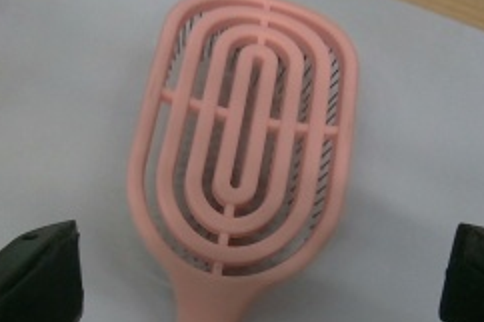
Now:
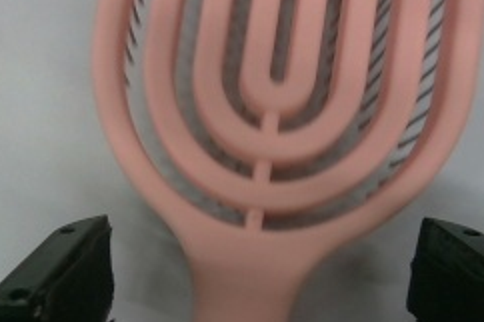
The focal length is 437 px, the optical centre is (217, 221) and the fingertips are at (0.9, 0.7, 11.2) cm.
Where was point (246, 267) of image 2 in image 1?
[211, 299]
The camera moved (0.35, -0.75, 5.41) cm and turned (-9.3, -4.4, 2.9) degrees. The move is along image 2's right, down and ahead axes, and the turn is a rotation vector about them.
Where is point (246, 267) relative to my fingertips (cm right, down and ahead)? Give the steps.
Same point in image 1: (211, 299)
Lens distortion: small
Without the rotation = (211, 299) rotated by (9.3, 4.4, -2.9) degrees = (247, 227)
Shift in y = 227 - 267 = -40 px
Pixels from centre = 227 - 221 = 6 px
Depth = (focal length * move down - pixels from centre * move ahead) / shift = (437 * (-0.75) - 6 * 5.41) / (-40) = (-327.75 - 32.46) / (-40) = -360.21 / (-40) = 9.0 cm
Right of the camera = (x - centre x) * depth / focal length = (246 - 217) * 9.0 / 437 = 0.6 cm
Down from the camera = (y - centre y) * depth / focal length = (267 - 221) * 9.0 / 437 = 0.9 cm
From the fingertips = (right, down, depth) - fingertips = (0.6, 0.9, 9.0) - (0.9, 0.7, 11.2) = (-0.3, 0.2, -2.2) cm
Between the fingers? yes
